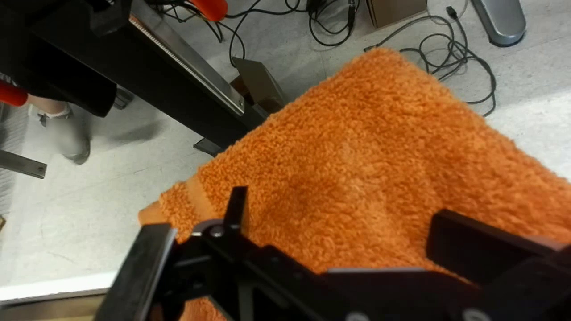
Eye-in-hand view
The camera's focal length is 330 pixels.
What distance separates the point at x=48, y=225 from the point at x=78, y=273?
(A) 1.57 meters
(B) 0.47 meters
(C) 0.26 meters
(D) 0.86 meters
(C) 0.26 meters
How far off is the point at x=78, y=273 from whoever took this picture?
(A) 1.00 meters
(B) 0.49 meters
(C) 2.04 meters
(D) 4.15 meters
(A) 1.00 meters
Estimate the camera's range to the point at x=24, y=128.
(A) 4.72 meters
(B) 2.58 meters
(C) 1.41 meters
(C) 1.41 meters
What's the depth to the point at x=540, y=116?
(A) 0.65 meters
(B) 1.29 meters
(A) 0.65 meters
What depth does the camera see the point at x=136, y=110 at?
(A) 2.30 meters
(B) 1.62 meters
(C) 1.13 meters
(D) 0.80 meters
(C) 1.13 meters
